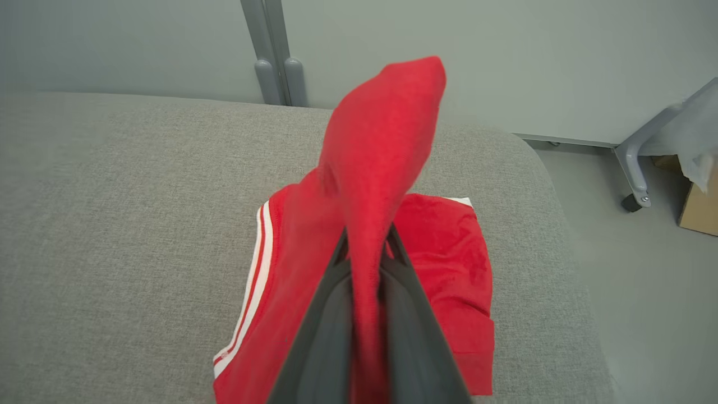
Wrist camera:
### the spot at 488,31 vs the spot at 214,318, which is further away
The spot at 488,31.

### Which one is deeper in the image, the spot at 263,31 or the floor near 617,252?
The floor near 617,252.

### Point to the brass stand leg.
This image doesn't seem to have a brass stand leg in it.

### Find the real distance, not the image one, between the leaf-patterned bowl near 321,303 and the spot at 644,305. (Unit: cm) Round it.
I can't see the leaf-patterned bowl here.

